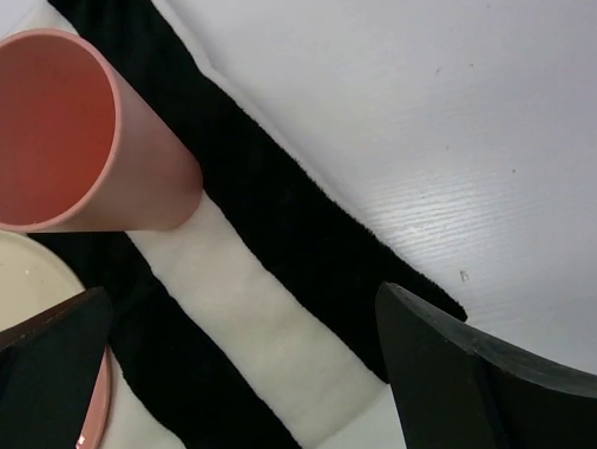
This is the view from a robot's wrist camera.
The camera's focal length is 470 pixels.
- What distance separates the pink cup at (56,138) from the camera (centimetres)? Just the number.
= 24.9
- need to line the fingers up with the pink cup at (56,138), which way, left or right?
= left
